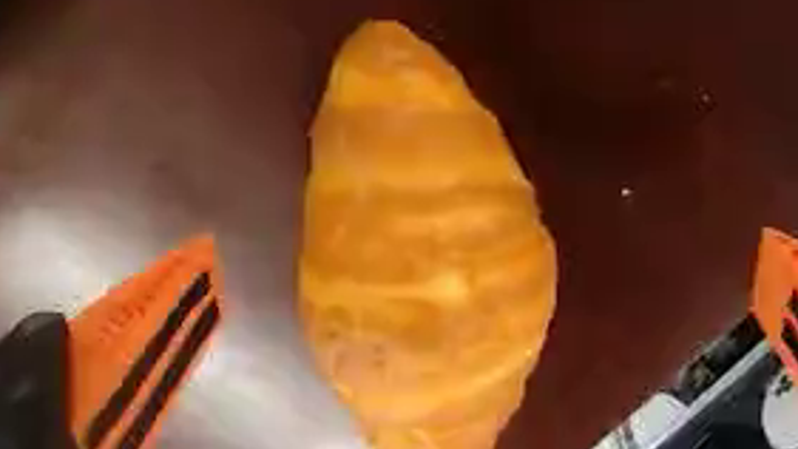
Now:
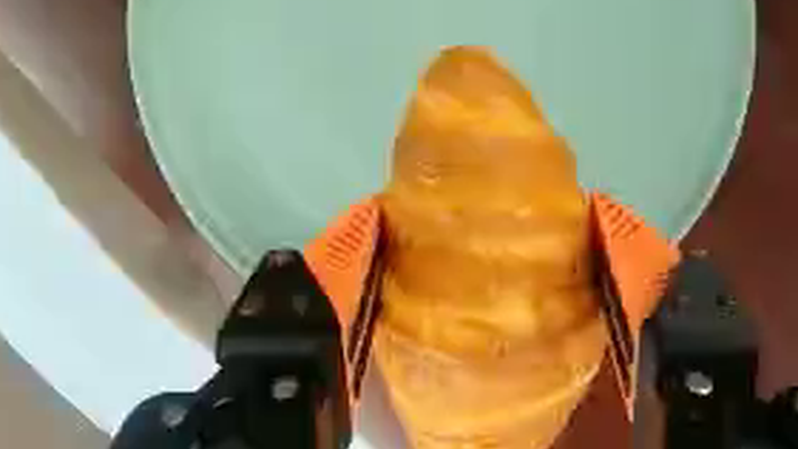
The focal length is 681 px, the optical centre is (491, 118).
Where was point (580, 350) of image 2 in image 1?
moved
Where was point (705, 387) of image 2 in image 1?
on the gripper
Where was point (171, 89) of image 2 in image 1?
out of view
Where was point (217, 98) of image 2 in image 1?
out of view
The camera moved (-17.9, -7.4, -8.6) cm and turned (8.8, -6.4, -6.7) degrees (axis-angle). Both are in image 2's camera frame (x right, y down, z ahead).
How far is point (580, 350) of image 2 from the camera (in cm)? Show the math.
Same point in image 1: it moved, so can't triangulate
Estimated depth: about 17.6 cm
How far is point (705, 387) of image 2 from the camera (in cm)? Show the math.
Same point in image 1: it moves with the camera, so can't triangulate
Estimated depth: about 12.6 cm
